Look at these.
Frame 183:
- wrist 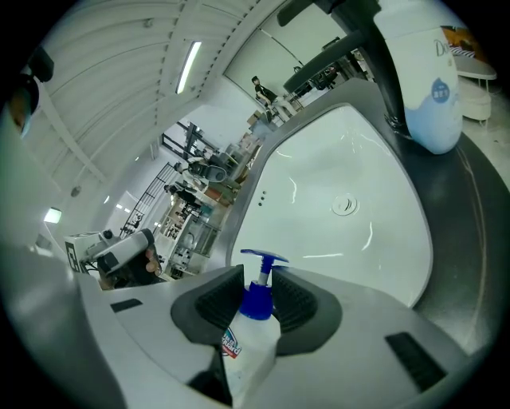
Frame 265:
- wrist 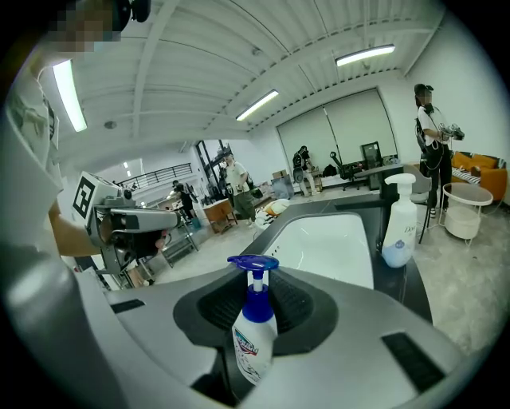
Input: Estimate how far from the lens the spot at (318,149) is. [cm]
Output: 364.1 cm.
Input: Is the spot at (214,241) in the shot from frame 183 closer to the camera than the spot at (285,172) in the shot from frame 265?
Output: Yes.
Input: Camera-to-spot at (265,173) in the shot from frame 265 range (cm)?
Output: 486.5 cm.
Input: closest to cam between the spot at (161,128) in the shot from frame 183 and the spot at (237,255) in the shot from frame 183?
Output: The spot at (237,255) in the shot from frame 183.
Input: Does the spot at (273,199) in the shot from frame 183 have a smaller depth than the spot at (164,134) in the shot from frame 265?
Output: Yes.
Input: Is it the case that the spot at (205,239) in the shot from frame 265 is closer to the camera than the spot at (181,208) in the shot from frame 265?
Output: Yes.
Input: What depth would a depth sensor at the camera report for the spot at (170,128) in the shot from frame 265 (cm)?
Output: 236.8 cm.
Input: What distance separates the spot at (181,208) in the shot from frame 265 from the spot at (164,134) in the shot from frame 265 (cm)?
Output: 235.7 cm.
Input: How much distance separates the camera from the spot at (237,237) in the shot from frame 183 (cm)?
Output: 28.2 cm.
